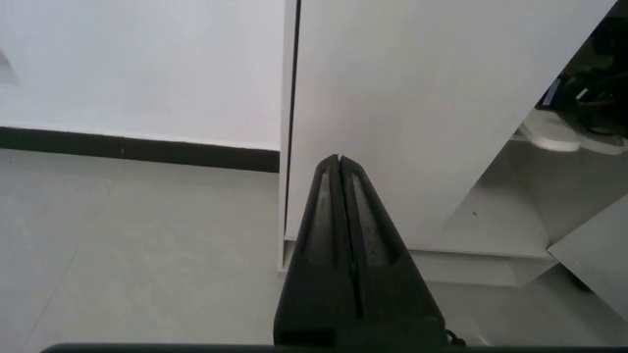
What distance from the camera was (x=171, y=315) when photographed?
0.507 meters

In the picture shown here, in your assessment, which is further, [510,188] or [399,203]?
[510,188]

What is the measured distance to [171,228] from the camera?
59.5 cm

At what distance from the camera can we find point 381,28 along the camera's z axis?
0.782 ft

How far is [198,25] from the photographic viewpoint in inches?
18.98

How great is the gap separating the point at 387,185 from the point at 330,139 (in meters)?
0.100

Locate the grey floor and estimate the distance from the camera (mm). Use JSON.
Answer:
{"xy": [119, 244], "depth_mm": 567}

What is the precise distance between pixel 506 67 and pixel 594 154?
30.9cm

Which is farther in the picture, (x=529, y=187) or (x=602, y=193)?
(x=529, y=187)

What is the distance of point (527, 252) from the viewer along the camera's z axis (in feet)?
1.617

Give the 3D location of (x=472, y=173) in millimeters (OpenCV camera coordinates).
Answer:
(180, -8, 355)

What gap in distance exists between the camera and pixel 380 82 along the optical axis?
0.273 metres

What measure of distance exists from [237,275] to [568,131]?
1.668 ft

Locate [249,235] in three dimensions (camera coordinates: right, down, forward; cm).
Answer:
(-11.8, 10.5, 60.4)

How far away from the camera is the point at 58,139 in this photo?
0.638 m

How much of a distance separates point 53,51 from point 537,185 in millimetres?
847

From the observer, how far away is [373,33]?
24.2 cm

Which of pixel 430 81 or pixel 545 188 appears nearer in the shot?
pixel 430 81
